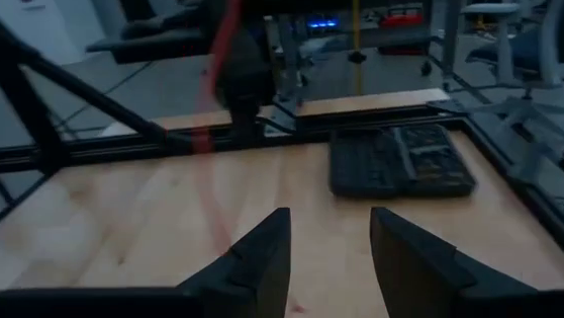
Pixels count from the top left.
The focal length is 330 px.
Out of point column 51, row 17 and point column 204, row 262, which one is the farther away? Tell me briefly.
=> Point column 51, row 17 is the more distant one.
Depth to point column 243, row 30, please. Tell me briefly.
=> 50cm.
Say the depth of point column 7, row 268. Tell me briefly.
=> I'd estimate 41cm.
How far is point column 401, row 240 from where the picture was taken? Tell me briefly.
=> I'd say 8cm.
So how far away from us is point column 387, row 202 in this picture? Tell me briefly.
=> That's 41cm.
What's the distance to point column 31, row 214 from the camera position? Tell me briefly.
=> Point column 31, row 214 sits about 51cm away.
Distance, point column 31, row 214 to point column 401, row 240? Tell me briefly.
=> Straight line: 59cm.
